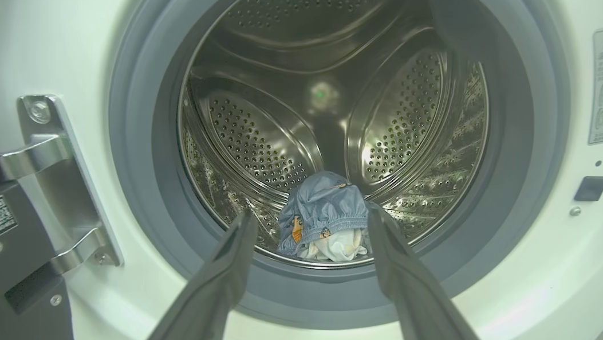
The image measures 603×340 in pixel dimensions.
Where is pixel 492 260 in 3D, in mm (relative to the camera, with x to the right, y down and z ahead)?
(168, 80, 237)

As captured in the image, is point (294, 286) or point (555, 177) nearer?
point (555, 177)

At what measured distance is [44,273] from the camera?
190mm

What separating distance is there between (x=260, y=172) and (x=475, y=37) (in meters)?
0.448

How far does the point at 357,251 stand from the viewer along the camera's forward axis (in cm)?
35.4

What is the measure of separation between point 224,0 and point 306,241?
0.288 metres

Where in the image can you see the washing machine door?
(0, 313)

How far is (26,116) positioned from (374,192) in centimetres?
52.0

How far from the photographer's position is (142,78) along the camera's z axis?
170mm

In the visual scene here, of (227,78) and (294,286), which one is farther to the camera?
(227,78)

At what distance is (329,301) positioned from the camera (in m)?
0.284

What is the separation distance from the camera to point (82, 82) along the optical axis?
0.176 metres

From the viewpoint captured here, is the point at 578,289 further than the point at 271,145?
No

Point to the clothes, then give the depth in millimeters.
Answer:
(323,215), 368 millimeters

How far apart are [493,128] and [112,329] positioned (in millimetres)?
378

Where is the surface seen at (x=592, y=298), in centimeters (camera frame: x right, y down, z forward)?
(27.4, 12.1, 23.9)

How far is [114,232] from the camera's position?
23.0 centimetres

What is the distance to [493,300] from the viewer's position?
262mm

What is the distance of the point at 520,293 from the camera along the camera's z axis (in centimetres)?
25.5
